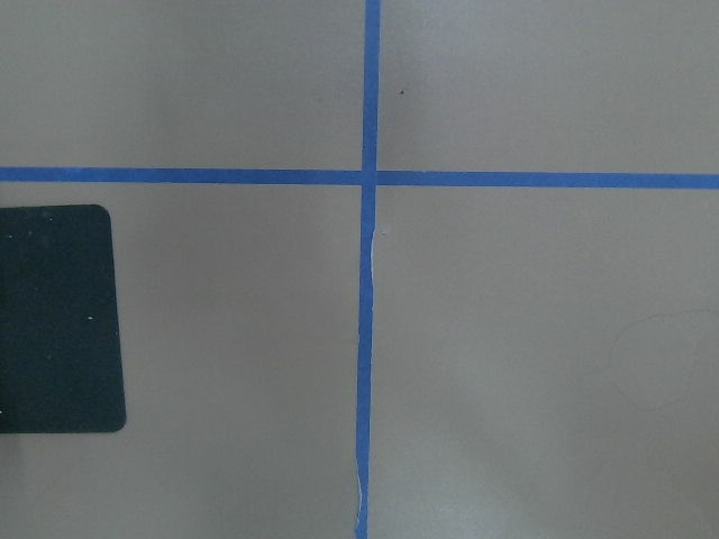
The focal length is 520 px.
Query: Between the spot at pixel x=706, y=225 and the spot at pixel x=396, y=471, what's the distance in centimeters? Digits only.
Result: 28.0
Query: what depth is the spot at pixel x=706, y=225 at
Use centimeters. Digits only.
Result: 35.8
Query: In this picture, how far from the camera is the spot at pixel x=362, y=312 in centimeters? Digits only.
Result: 36.7
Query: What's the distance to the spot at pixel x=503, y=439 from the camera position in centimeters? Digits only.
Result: 37.8
